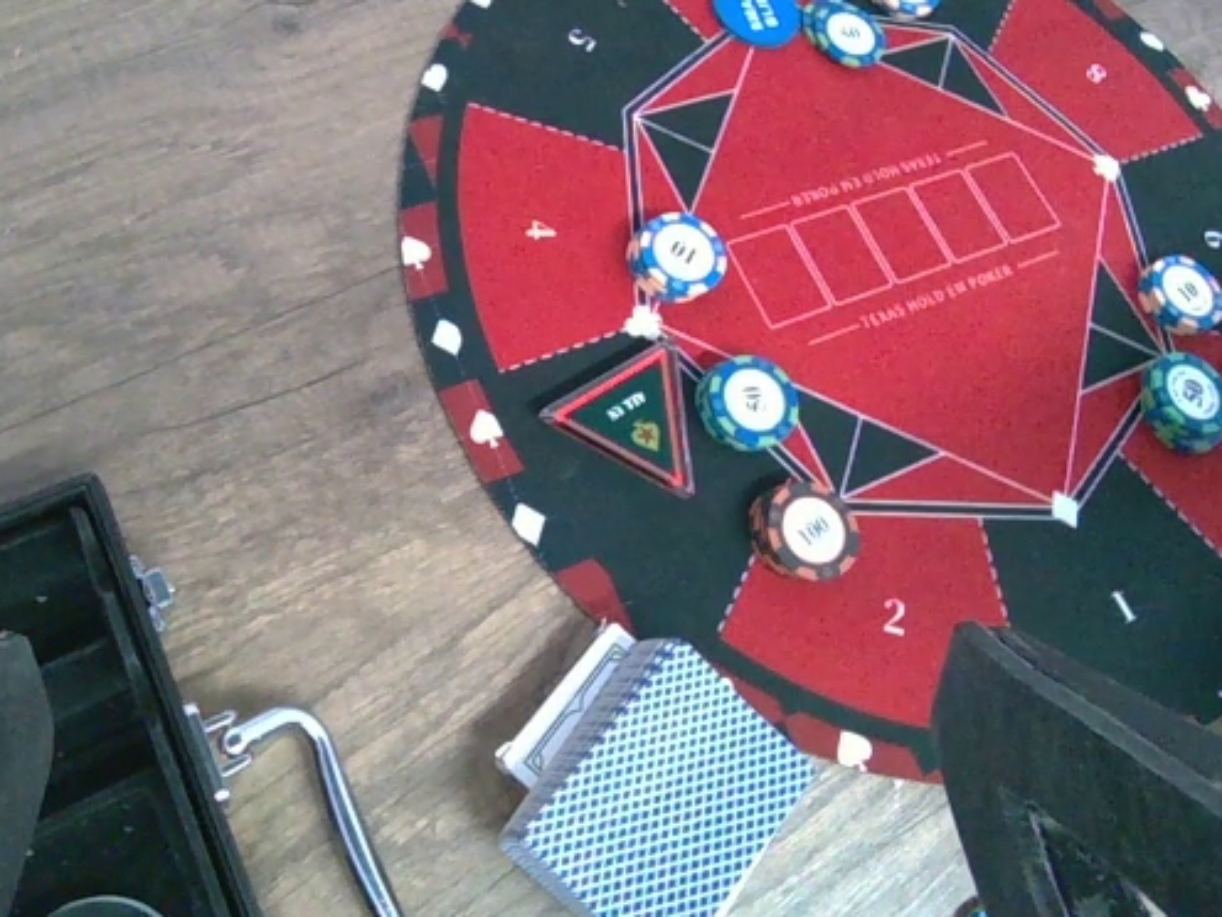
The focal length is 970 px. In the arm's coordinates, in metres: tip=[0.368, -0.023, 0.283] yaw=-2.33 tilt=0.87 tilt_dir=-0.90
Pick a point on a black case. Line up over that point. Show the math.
Black case: at (134, 824)
Going straight down, the gripper lands at: (362, 754)
Offset right in the picture ≈ -0.072 m
Offset up in the picture ≈ -0.021 m
Picture right, in the arm's axes = (cos(yaw), sin(yaw)) = (cos(-2.33), sin(-2.33)) = (-0.688, -0.725)
Picture up, in the arm's axes = (-sin(yaw), cos(yaw)) = (0.725, -0.688)
Move = offset right × picture right + offset up × picture up = -0.072 × (-0.688, -0.725) + (-0.021) × (0.725, -0.688) = (0.034, 0.067) m
Goal = tip + move = (0.368, -0.023) + (0.034, 0.067) = (0.402, 0.044) m
Length of the move = √(0.034² + 0.067²) = 0.075 m
Lined up already (within 0.02 m)? 0.075 ≥ 0.02, so no
